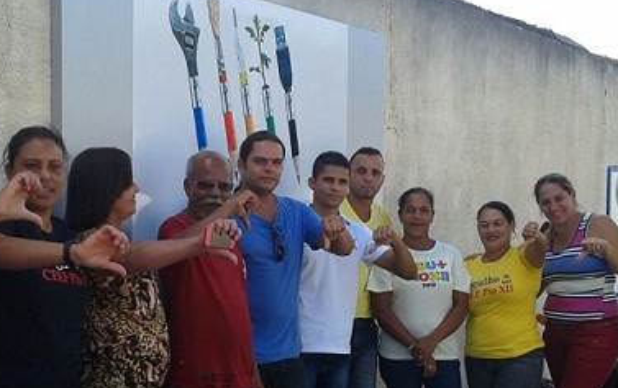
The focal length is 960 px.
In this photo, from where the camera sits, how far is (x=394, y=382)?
16.2 feet

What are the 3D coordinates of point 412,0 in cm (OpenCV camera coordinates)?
(61, -115, 591)

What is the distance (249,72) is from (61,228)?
1701 millimetres

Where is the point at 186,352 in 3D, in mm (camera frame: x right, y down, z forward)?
(-471, 611, 3637)

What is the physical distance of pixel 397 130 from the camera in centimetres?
576

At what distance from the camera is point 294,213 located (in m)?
4.17

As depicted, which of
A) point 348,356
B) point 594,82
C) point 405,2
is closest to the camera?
point 348,356

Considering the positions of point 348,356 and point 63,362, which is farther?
point 348,356

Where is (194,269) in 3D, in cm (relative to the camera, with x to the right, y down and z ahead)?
(-44, 29, 364)

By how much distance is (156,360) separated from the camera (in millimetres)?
3382

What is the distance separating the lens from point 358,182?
4.76 meters

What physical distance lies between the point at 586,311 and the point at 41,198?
305cm

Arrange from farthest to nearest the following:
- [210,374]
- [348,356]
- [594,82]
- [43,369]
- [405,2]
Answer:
[594,82] > [405,2] > [348,356] > [210,374] > [43,369]

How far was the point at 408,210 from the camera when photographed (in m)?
4.98

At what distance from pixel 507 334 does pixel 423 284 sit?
0.51m

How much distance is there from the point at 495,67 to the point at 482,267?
2.05 metres

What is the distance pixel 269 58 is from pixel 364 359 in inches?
62.2

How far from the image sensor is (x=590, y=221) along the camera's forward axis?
5.07 meters

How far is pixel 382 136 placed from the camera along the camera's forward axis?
5.62m

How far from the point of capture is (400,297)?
16.1ft

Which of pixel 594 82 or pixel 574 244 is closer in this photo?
pixel 574 244

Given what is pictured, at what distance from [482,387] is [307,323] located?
1.21 metres

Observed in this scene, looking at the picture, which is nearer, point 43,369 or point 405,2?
point 43,369
